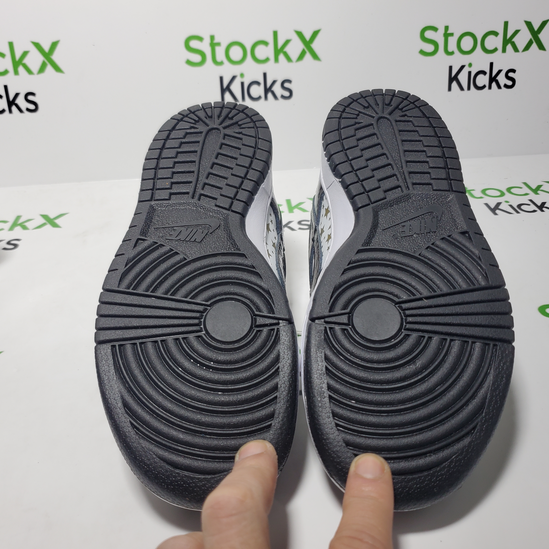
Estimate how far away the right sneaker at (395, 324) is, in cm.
37.8
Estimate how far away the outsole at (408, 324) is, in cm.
37.8
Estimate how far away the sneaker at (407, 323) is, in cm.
37.8
